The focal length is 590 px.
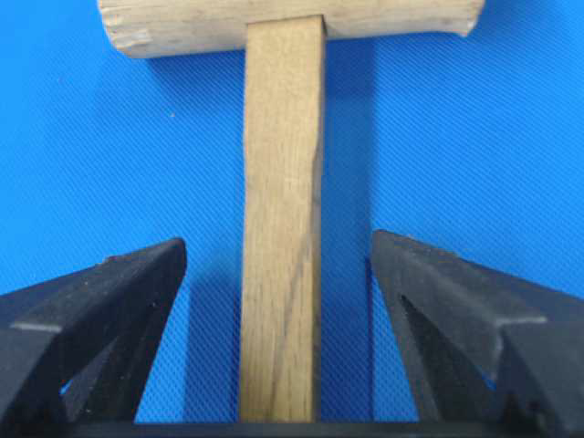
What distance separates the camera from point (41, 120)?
0.616ft

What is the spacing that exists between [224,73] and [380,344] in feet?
0.311

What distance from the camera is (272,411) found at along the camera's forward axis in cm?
13.7

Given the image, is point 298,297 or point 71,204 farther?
point 71,204

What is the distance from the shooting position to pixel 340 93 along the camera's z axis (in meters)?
0.172

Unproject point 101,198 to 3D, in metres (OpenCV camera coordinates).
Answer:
(-0.055, -0.009, 0.174)

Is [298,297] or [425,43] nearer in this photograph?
[298,297]

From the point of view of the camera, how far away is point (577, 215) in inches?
5.74

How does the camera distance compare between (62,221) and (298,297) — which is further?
(62,221)

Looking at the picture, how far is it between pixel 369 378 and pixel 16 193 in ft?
0.385

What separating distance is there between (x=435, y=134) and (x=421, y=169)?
0.011 meters

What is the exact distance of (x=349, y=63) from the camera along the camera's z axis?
0.176 meters

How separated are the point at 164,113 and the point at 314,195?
0.069 metres

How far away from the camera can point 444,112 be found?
6.49 inches

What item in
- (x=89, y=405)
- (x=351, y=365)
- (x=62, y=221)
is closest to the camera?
(x=89, y=405)

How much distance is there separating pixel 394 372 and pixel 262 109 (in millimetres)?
71

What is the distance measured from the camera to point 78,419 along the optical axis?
0.102 metres

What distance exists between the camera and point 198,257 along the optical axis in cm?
16.0

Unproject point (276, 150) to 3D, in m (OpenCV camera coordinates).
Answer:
(-0.003, -0.019, 0.141)

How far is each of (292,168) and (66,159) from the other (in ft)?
0.266

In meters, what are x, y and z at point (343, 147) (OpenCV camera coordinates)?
(0.015, -0.022, 0.165)

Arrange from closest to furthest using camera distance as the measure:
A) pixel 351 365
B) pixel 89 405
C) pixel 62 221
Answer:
pixel 89 405
pixel 351 365
pixel 62 221

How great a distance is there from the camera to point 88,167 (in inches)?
7.05
